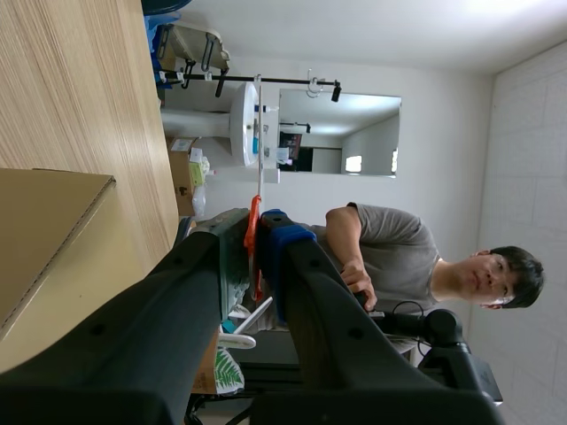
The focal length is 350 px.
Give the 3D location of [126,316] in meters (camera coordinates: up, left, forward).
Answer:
(-0.020, 0.031, 0.064)

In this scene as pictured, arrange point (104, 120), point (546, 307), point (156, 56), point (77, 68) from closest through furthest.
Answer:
point (77, 68)
point (104, 120)
point (156, 56)
point (546, 307)

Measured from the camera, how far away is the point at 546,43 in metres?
1.958

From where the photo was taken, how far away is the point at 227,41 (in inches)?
85.05

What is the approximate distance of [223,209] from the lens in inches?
94.57

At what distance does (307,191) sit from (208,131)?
0.830 m

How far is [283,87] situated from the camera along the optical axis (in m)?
2.526

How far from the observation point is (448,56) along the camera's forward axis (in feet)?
7.265

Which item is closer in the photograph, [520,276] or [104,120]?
[104,120]

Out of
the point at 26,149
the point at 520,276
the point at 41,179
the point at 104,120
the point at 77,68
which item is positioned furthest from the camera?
the point at 520,276

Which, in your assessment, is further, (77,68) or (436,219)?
(436,219)

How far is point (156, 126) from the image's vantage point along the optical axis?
0.506 meters

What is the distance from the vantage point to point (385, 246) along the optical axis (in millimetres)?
1048

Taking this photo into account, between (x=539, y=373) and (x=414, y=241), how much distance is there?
1684mm

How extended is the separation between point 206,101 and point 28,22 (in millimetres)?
2246

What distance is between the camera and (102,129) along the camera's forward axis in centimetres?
34.7

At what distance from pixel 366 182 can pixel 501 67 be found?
3.930 ft

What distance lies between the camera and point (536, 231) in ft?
6.680

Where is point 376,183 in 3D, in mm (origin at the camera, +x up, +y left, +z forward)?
(199, -653, 2573)

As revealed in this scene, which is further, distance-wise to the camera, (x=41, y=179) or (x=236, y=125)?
(x=236, y=125)

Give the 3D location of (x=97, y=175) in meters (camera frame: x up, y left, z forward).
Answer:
(0.016, 0.088, 0.158)

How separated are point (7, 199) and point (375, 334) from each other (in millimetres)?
156

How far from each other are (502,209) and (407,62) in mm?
1204
